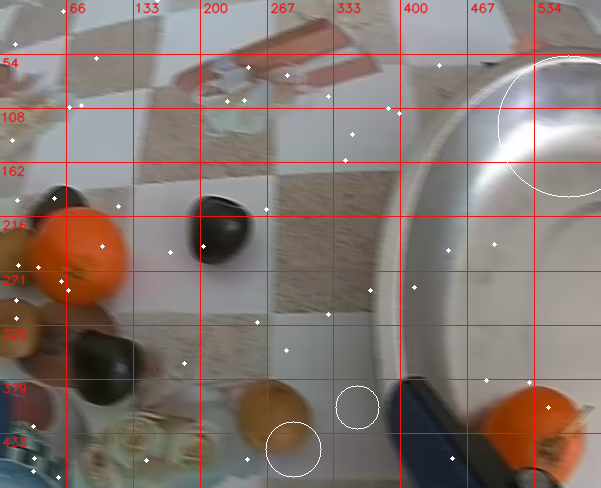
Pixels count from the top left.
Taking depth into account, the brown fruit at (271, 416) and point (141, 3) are 0.258 meters apart.
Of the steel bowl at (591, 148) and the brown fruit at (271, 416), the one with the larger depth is the steel bowl.
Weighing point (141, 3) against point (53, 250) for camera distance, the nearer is point (53, 250).
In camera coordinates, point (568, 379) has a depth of 0.159 meters.
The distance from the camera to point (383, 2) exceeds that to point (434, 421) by 0.152 meters.
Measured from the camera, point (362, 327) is 0.176 meters away.
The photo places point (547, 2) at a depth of 0.241 meters.
